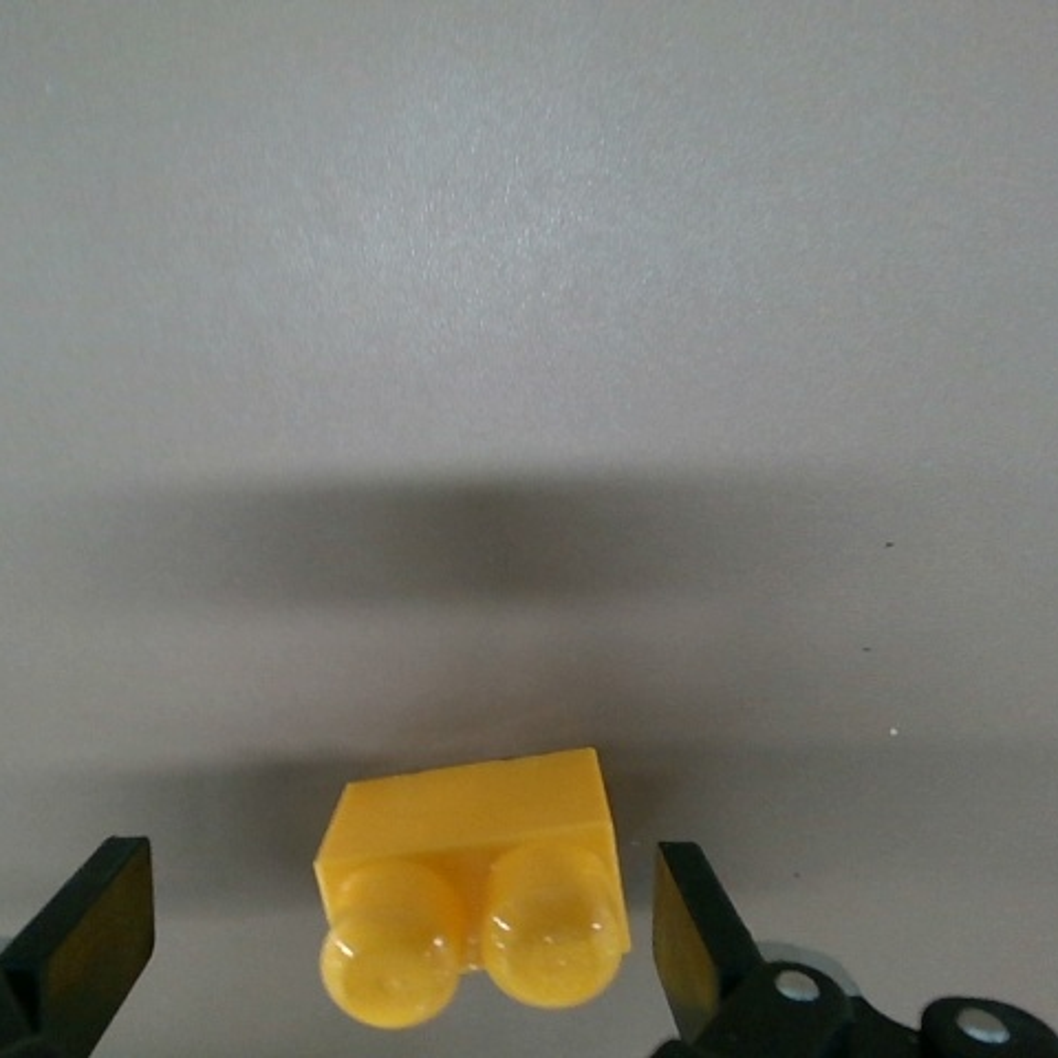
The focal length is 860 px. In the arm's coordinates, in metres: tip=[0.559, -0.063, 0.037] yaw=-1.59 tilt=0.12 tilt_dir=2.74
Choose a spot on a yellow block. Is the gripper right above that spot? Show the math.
Yellow block: pixel (461, 869)
Going straight down, the gripper lands at: (419, 794)
Offset right in the image ≈ 0.010 m
Offset up in the image ≈ -0.009 m
Image right, in the arm's axes = (cos(yaw), sin(yaw)) = (cos(-1.59), sin(-1.59)) = (-0.019, -1.000)
Image up, in the arm's axes = (-sin(yaw), cos(yaw)) = (1.000, -0.019)
Move = offset right * image right + offset up * image up = 0.010 * (-0.019, -1.000) + (-0.009) * (1.000, -0.019) = (-0.009, -0.010) m
New position = tip + move = (0.559, -0.063) + (-0.009, -0.010) = (0.550, -0.073) m
Length of the move = sqrt((-0.009)^2 + (-0.010)^2) = 0.013 m
Lined up (within 0.02 m)? 0.013 < 0.02, so yes
